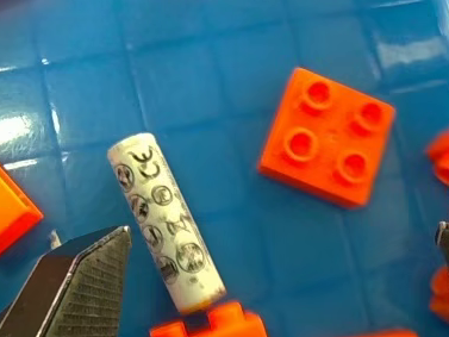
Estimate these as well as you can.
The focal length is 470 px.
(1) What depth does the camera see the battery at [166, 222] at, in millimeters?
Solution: Its depth is about 126 millimeters.
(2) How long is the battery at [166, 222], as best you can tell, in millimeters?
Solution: Best guess, 50 millimeters.
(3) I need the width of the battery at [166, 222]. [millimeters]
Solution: It's about 14 millimeters across.
